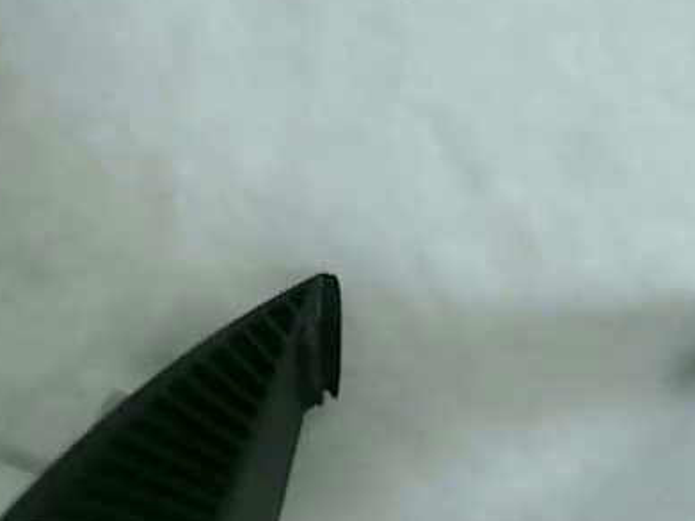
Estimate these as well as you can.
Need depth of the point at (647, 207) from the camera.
11.8 cm
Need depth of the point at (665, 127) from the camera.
11.5 cm
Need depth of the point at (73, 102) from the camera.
12.4 cm
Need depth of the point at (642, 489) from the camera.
12.9 cm
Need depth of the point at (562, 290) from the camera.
12.3 cm
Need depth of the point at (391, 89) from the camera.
11.8 cm
